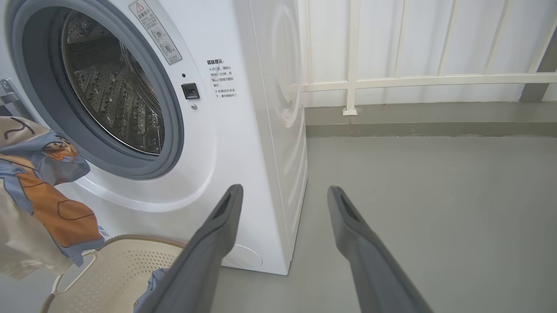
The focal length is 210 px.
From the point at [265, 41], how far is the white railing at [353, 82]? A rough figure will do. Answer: About 80 cm.
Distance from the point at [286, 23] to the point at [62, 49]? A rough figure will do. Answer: About 45 cm.
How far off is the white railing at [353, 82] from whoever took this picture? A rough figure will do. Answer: About 99 cm.
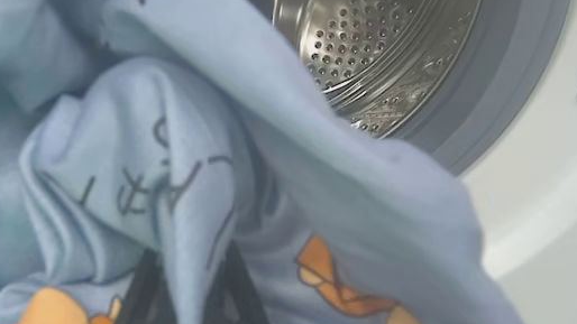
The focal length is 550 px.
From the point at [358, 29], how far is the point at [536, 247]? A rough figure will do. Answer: About 39 cm.
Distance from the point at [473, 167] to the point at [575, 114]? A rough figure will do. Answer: About 7 cm.
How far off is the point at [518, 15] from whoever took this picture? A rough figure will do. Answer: About 34 cm.
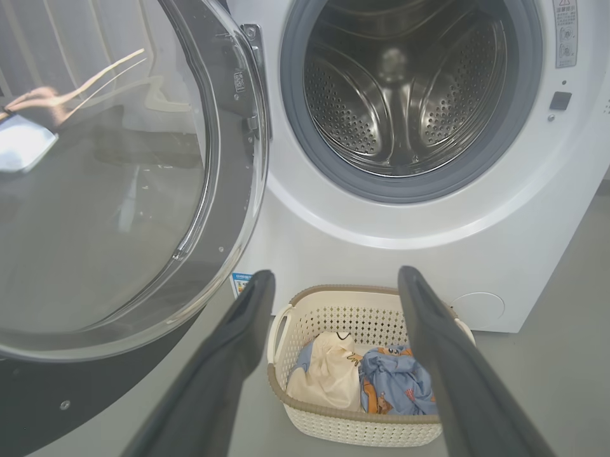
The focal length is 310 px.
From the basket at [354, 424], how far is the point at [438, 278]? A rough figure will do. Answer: About 28 cm.
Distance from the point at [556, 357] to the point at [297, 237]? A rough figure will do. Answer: About 55 cm.
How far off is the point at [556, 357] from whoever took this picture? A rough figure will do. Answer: About 55 cm.
